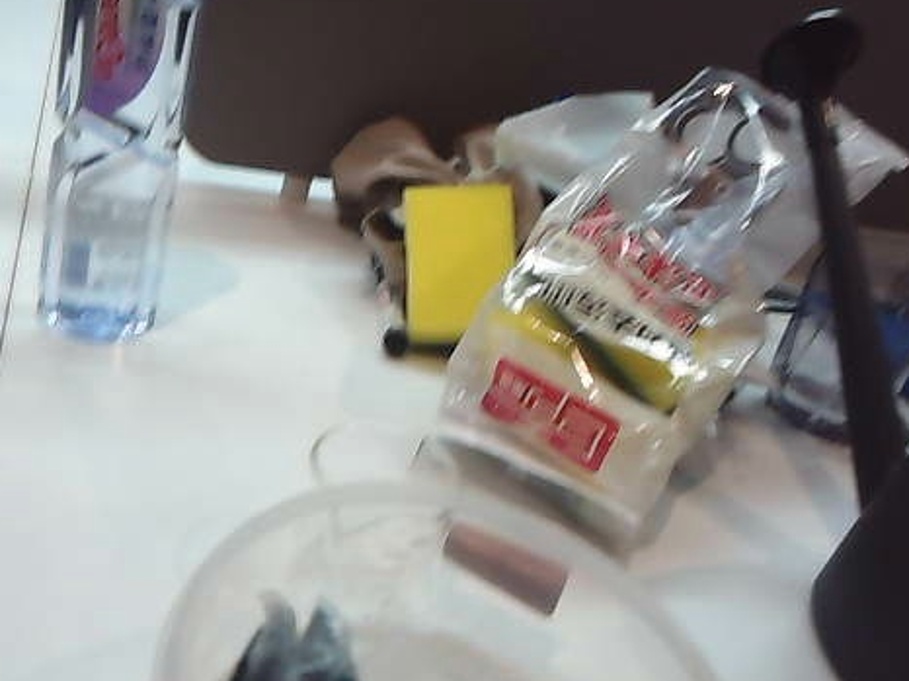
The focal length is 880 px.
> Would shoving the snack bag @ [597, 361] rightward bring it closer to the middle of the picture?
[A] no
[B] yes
[A]
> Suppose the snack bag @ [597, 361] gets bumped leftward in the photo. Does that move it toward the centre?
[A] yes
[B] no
[A]
